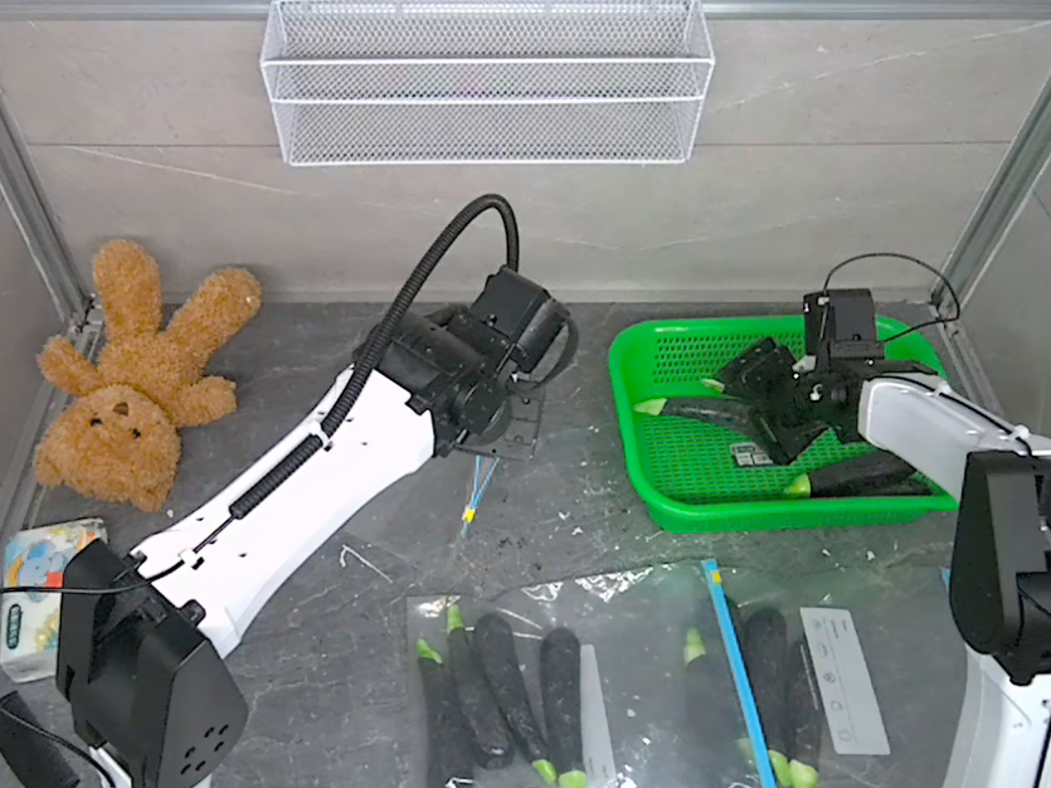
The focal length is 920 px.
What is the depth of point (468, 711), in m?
0.853
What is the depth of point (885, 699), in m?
0.887
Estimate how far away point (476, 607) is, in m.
0.948
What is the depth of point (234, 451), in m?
1.080
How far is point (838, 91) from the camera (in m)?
1.039
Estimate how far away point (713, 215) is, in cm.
116.9
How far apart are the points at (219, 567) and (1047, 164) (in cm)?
106.6
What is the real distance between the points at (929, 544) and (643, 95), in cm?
57.5
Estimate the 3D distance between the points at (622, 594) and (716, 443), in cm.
23.8
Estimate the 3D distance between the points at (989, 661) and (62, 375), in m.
0.933
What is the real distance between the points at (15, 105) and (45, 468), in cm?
41.5
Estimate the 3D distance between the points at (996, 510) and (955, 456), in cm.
7.4
